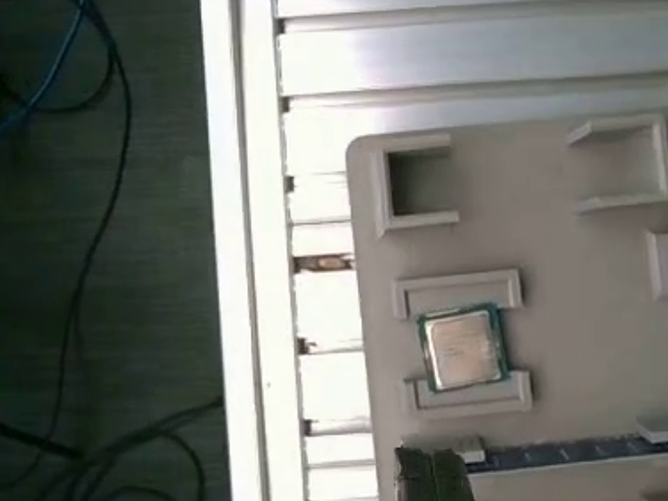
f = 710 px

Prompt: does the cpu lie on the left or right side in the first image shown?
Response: right

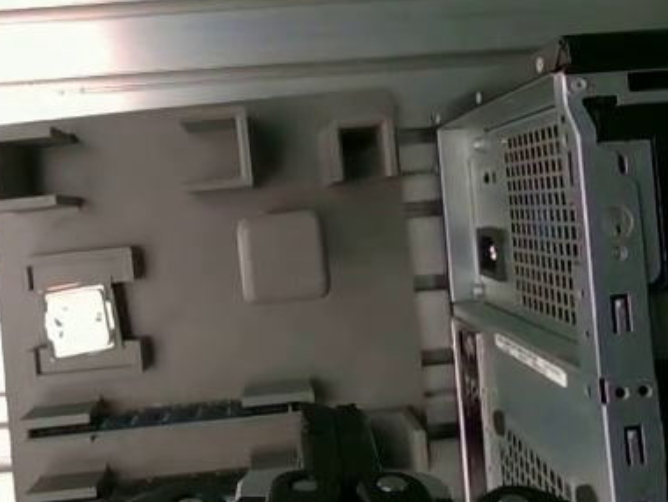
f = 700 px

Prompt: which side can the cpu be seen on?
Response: left

